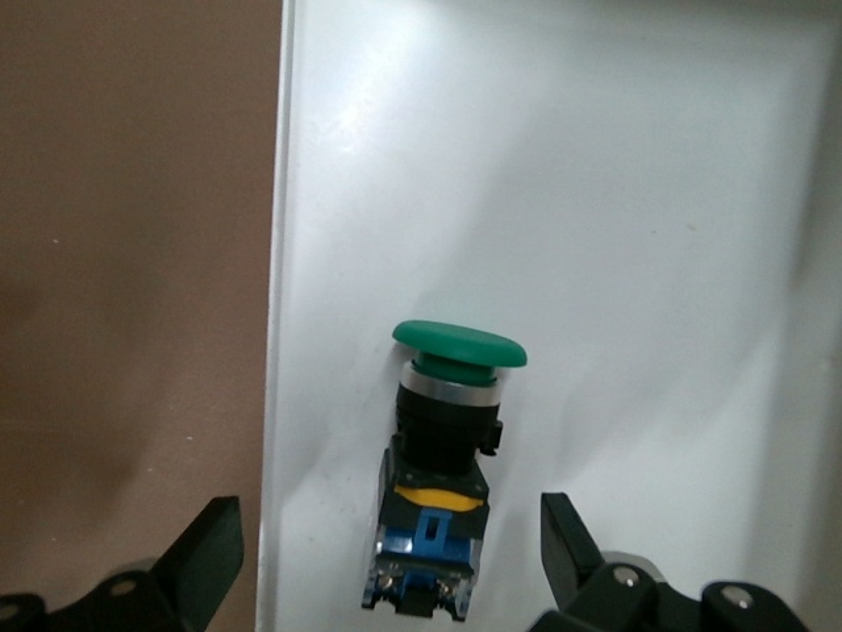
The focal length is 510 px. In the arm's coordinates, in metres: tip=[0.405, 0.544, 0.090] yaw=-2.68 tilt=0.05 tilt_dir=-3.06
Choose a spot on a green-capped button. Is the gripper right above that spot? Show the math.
Green-capped button: pixel (446, 454)
Going straight down, the gripper lands at: (390, 503)
Error right in the image ≈ 0.016 m
Error up in the image ≈ 0.024 m
Image right, in the arm's axes = (cos(yaw), sin(yaw)) = (cos(-2.68), sin(-2.68)) = (-0.895, -0.445)
Image up, in the arm's axes = (-sin(yaw), cos(yaw)) = (0.445, -0.895)
Move = error right × image right + error up × image up = 0.016 × (-0.895, -0.445) + 0.024 × (0.445, -0.895) = (-0.004, -0.029) m
Target = tip + move = (0.405, 0.544) + (-0.004, -0.029) = (0.401, 0.515) m
Length of the move = √((-0.004)² + (-0.029)²) = 0.029 m
Lined up (within 0.02 m)? 0.029 ≥ 0.02, so no
